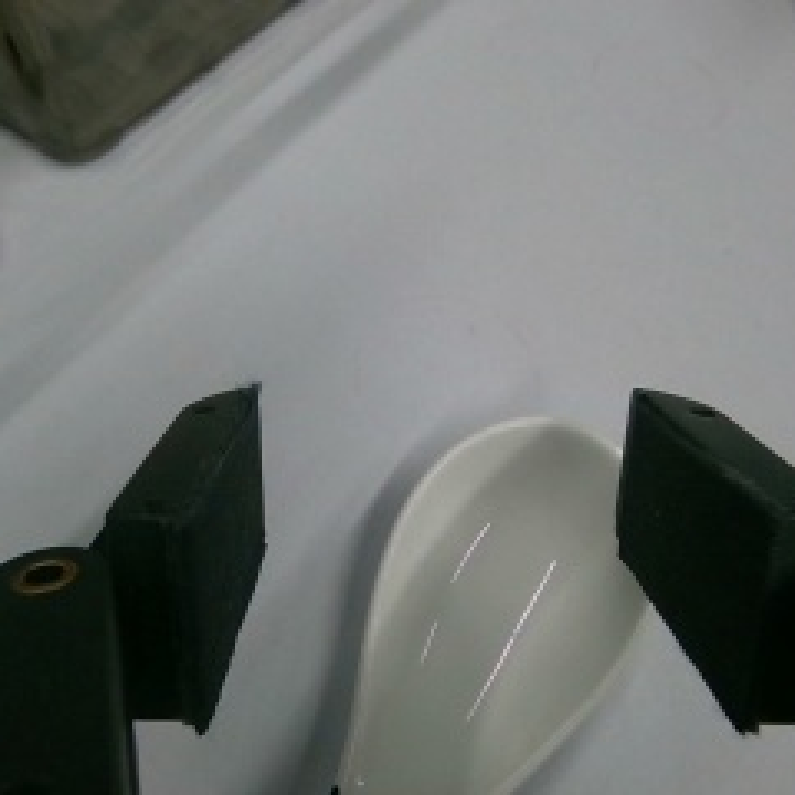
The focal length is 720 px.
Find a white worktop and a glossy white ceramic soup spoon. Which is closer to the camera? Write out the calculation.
White worktop: pixel (604, 250), depth ≈ 17.0 cm
Glossy white ceramic soup spoon: pixel (498, 624), depth ≈ 10.8 cm
Compare the depths: 10.8 < 17.0
Answer: glossy white ceramic soup spoon
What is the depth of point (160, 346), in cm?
14.5
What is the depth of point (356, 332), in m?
0.152
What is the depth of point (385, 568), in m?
0.116
